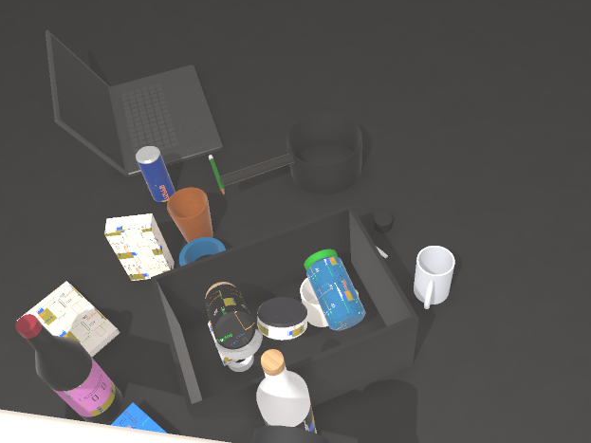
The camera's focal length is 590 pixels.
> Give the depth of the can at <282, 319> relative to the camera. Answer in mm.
974 millimeters
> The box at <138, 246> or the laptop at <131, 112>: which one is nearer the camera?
the box
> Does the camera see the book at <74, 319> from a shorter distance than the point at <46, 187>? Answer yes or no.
yes
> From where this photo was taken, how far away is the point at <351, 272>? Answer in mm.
1193 millimeters
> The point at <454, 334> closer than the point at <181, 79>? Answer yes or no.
yes
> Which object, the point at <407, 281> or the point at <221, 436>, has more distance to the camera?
the point at <407, 281>
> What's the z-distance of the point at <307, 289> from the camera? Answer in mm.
1126 millimeters
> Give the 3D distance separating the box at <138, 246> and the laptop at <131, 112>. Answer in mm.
547 millimeters
